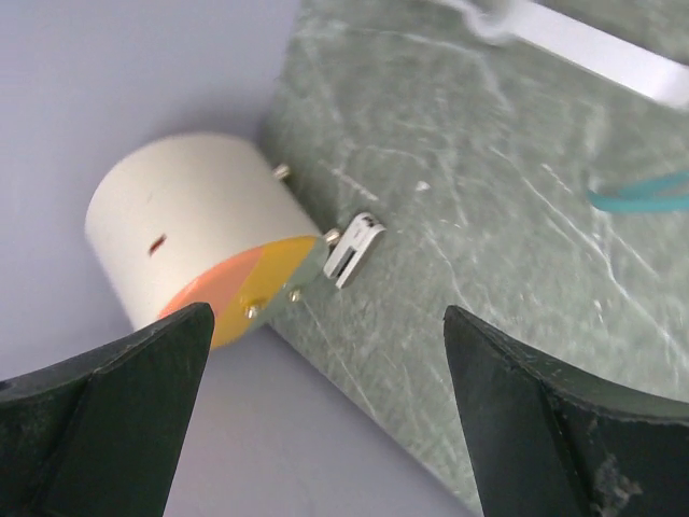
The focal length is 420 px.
The actual distance between the spot at pixel 113,499 and the spot at pixel 225,322 is close to 43.0 centimetres.
The camera sees the spot at pixel 90,409 at a depth of 8.4 centimetres.
In this image, the spot at pixel 342,432 is behind the spot at pixel 135,22 by roughly 17.6 centimetres.
Judging by eye, the spot at pixel 225,322 is 51.2 centimetres from the camera.
